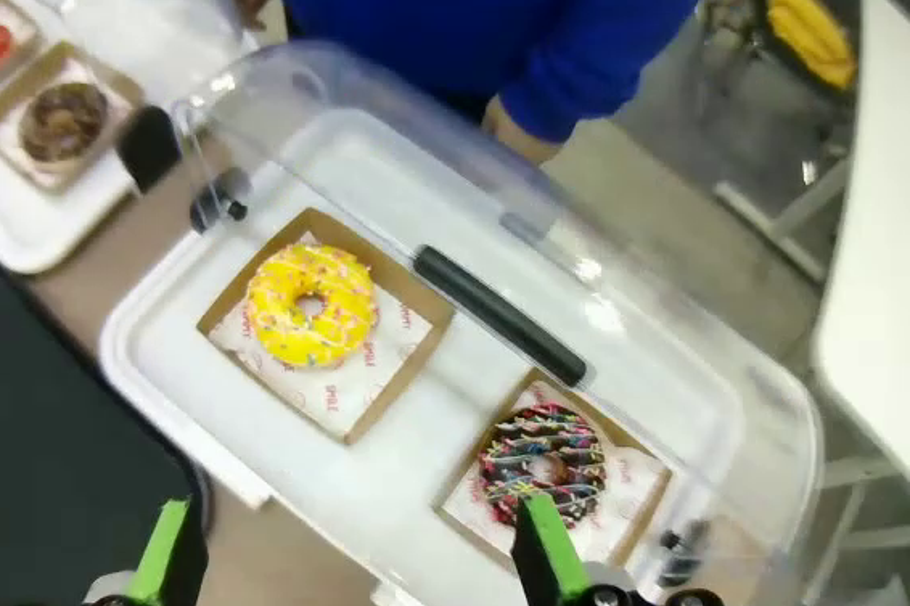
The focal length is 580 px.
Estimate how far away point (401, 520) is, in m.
0.398
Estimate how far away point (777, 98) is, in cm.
182.4
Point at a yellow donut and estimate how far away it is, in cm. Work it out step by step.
Pixel: (328, 274)
Endpoints: (248, 306), (375, 306)
Span in pixels = 375 - 248 = 127 px
Actual span ≈ 9.1 cm
Depth = focal length · actual span / span in pixels = 580 · 9.1 / 127 = 41.6 cm
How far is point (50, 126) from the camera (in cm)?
44.5
